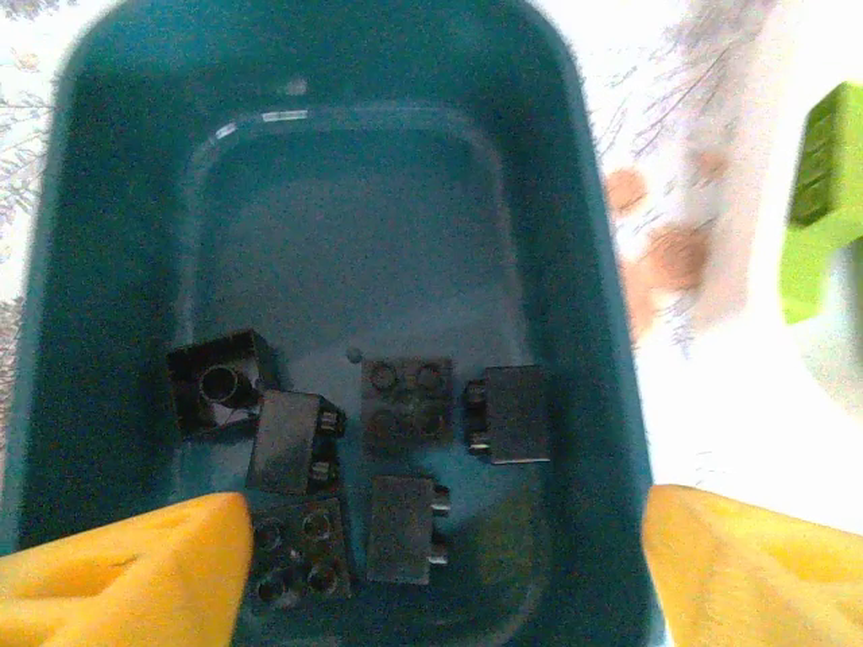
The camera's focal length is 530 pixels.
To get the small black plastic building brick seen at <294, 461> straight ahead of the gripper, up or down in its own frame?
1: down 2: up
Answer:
1
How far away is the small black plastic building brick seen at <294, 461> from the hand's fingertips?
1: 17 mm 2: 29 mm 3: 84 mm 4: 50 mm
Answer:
3
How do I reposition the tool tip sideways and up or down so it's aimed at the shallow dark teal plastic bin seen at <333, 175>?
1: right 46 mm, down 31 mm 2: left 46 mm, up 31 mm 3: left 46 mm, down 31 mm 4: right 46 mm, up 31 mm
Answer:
2
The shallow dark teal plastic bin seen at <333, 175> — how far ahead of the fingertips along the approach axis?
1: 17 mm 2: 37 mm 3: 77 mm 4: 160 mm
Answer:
4
